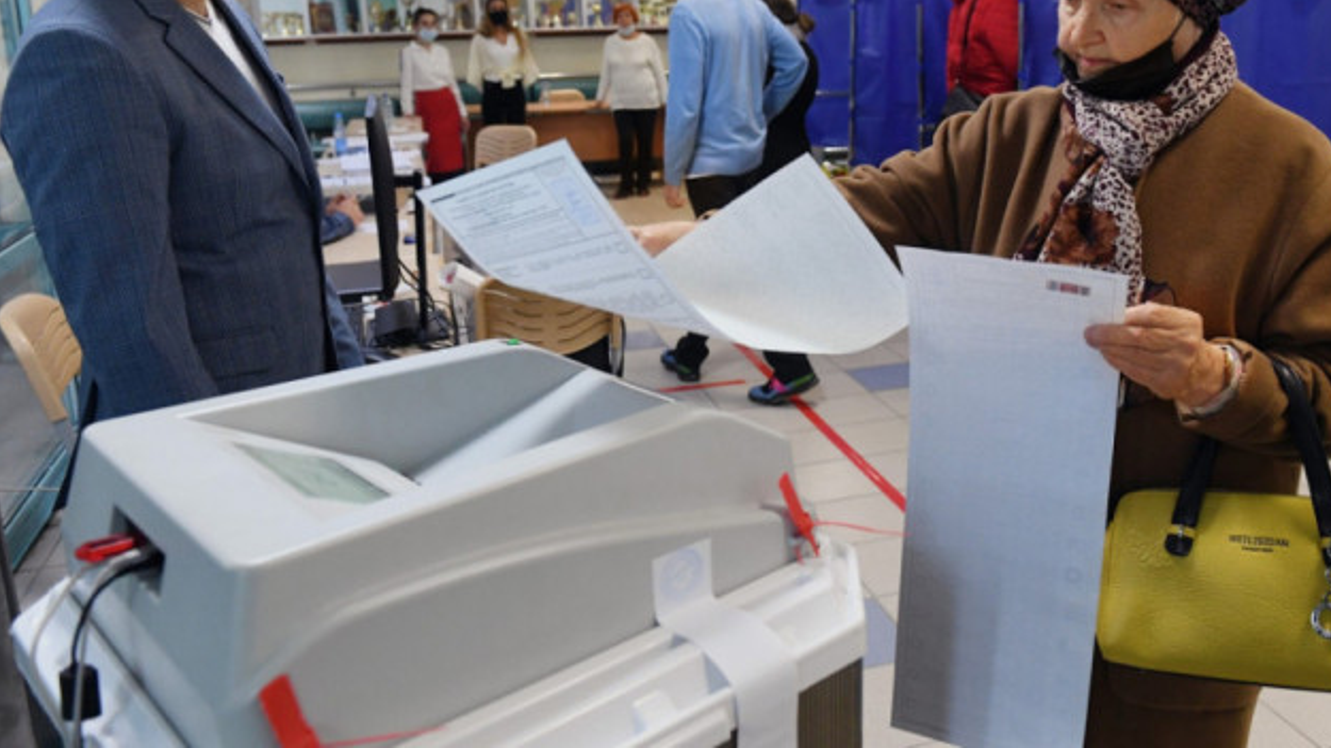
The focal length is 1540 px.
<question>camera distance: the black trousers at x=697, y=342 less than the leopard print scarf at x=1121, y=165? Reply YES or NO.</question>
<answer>NO</answer>
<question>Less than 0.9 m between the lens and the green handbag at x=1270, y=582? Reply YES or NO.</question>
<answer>NO</answer>
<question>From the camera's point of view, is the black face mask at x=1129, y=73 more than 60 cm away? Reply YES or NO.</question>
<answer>YES</answer>
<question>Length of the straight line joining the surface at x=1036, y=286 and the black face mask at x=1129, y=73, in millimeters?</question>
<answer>~298 mm</answer>
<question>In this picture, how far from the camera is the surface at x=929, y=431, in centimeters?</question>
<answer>~143 cm</answer>
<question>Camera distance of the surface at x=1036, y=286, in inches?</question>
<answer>~51 in</answer>
